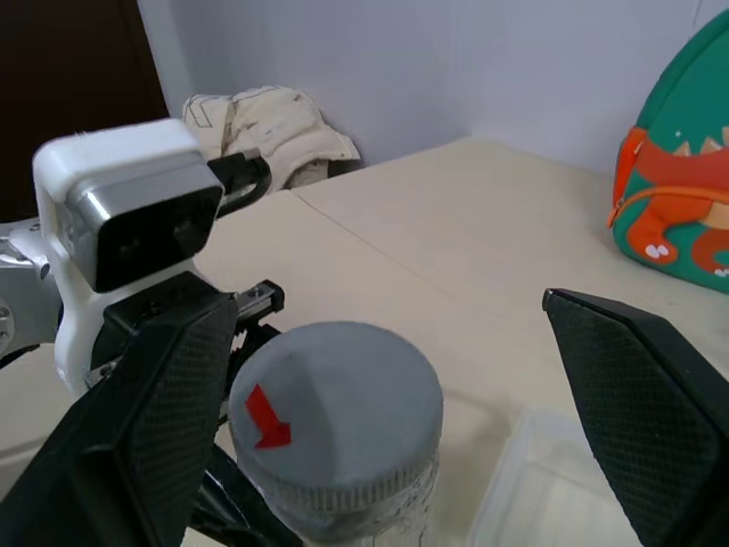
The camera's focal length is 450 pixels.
deeper of the spot at 670,349 and the spot at 267,133: The spot at 267,133
the spot at 243,115 distance to camera: 112.5 centimeters
the spot at 353,528 distance to camera: 9.8 centimeters
